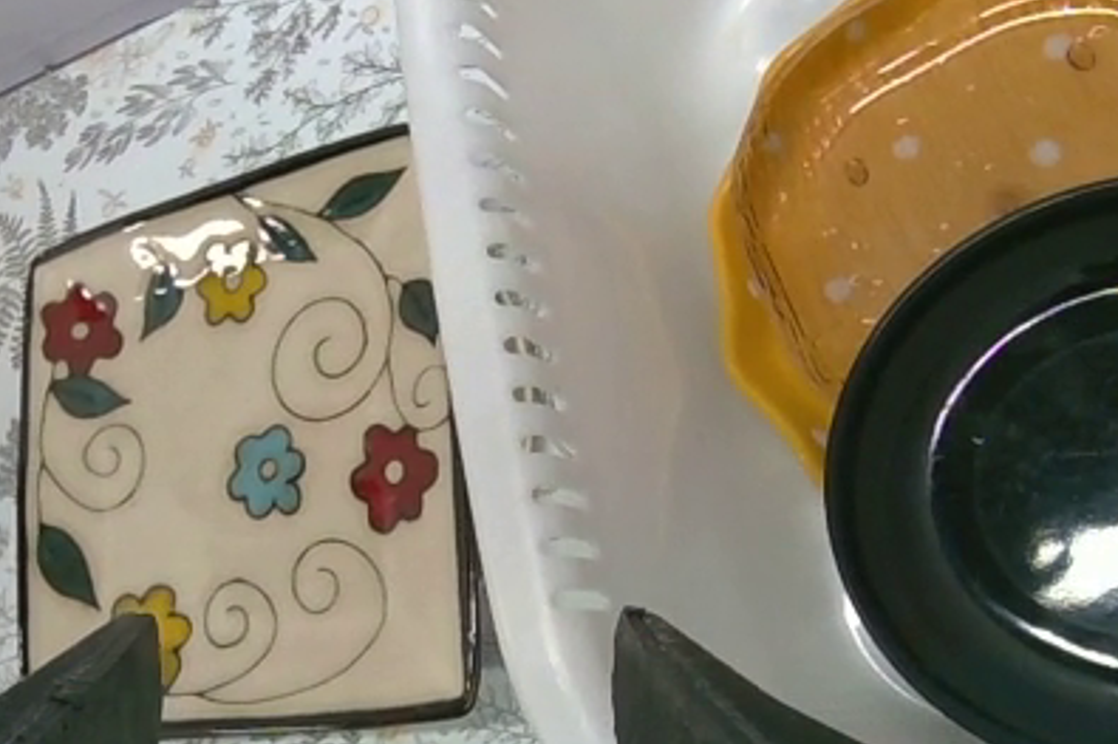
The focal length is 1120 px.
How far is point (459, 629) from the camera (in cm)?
35.8
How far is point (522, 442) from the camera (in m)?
0.248
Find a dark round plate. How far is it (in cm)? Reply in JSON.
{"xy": [1091, 513], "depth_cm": 28.0}
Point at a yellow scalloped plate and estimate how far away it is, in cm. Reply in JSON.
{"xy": [963, 86], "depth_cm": 33.1}
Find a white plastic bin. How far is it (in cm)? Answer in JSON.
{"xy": [624, 227], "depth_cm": 32.8}
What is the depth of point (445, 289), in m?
0.258
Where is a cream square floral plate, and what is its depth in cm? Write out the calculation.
Location: (241, 485)
Opposite edges: (226, 184), (255, 724)
Span in the image = sqrt((255 - 226)^2 + (724 - 184)^2) = 541 px
Actual span: about 20.9 cm
Distance from the camera = focal length * actual span / span in the image = 1120 * 20.9 / 541 = 43.3 cm
